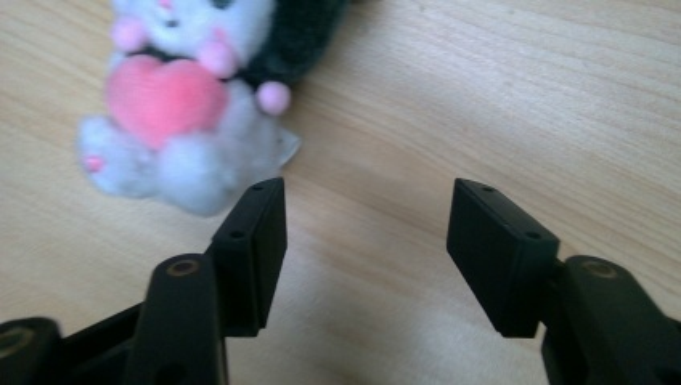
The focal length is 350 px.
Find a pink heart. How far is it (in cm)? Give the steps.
Position in the image: (166, 98)
Endpoints: (113, 115), (213, 76)
Apparent span = √((213 − 113)² + (115 − 76)²) = 107 px
Real span ≈ 2.9 cm
Depth = focal length × real span ÷ apparent span = 350 × 2.9 ÷ 107 = 9.5 cm
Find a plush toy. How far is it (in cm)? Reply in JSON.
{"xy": [190, 140], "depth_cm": 9.3}
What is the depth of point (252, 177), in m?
0.093
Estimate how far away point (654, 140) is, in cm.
13.0
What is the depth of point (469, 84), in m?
0.132
